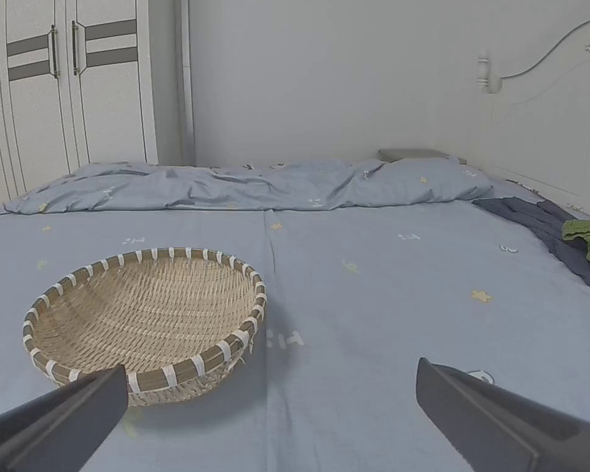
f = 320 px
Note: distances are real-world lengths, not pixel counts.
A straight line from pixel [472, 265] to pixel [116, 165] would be 1.229m long.
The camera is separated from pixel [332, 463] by 0.247m.
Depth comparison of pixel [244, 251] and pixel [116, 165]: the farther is pixel [116, 165].
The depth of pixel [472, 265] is 0.577m.
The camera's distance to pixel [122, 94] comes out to 1.164m.
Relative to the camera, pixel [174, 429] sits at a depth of 0.266m.
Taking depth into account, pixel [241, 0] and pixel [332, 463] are 1.981m apart.
